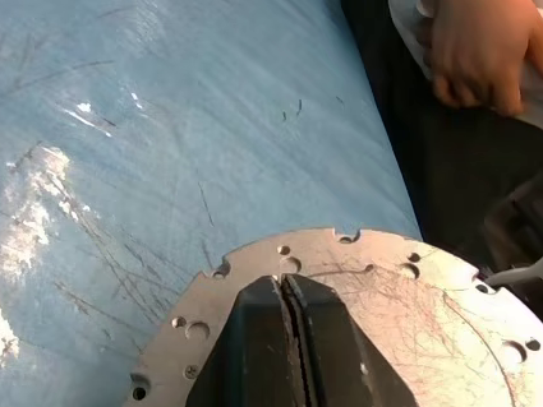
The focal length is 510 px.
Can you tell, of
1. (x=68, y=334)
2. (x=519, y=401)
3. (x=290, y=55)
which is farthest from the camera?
(x=290, y=55)

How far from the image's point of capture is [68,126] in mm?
201

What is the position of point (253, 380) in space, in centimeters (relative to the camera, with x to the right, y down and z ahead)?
(-0.2, 2.3, 6.4)

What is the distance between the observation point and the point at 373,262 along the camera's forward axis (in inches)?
4.68

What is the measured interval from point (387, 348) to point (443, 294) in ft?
0.069

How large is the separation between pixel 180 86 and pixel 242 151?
0.049m

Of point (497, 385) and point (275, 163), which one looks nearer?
point (497, 385)

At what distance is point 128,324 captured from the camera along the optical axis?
6.41 inches

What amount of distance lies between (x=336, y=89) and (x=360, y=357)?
0.395 m

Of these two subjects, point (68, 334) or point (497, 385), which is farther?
point (68, 334)

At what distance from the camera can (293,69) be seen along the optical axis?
1.323 ft

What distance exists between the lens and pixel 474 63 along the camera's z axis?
0.460 meters

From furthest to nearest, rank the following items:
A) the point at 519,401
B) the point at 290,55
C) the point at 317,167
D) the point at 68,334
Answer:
the point at 290,55 > the point at 317,167 > the point at 68,334 > the point at 519,401

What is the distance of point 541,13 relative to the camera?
48.0 centimetres

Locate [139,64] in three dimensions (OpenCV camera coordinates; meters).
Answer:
(-0.069, -0.072, 0.263)

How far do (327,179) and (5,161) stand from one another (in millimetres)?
201

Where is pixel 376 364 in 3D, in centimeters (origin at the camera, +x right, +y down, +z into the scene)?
(1.5, 2.3, 7.2)

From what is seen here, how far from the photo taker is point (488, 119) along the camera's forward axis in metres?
0.526

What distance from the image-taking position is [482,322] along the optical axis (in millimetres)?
112

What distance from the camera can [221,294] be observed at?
0.108 metres

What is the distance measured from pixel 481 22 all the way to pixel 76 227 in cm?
40.6

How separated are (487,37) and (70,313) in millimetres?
425

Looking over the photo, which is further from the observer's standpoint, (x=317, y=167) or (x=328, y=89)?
(x=328, y=89)
